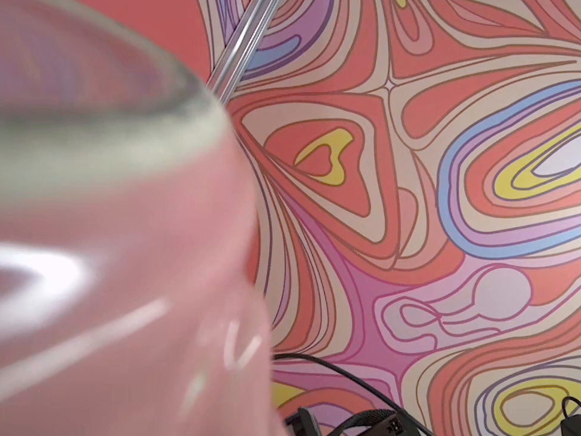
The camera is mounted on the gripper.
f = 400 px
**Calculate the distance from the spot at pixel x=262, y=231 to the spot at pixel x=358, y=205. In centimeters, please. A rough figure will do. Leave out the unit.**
17

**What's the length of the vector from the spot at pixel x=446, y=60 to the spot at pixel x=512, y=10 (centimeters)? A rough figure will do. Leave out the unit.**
13

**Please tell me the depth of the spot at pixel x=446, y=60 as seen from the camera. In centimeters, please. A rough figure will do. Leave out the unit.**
66

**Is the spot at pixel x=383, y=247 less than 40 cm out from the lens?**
nope

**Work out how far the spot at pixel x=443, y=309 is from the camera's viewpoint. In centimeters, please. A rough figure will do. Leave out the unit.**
63

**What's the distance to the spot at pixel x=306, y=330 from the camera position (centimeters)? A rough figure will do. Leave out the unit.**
69

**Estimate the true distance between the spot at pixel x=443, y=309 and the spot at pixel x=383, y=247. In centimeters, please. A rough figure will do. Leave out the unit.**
14

